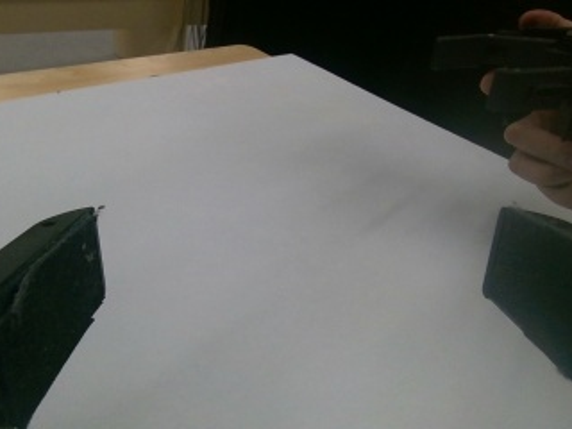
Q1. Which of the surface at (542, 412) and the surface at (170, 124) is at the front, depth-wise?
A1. The surface at (542, 412) sits closer.

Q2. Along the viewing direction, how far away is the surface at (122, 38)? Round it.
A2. Approximately 1.65m.

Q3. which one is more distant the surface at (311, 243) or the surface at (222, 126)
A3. It's the surface at (222, 126).

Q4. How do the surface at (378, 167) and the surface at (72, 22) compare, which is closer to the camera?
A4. The surface at (378, 167), it seems.

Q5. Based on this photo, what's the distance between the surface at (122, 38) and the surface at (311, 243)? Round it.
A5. 1.74m

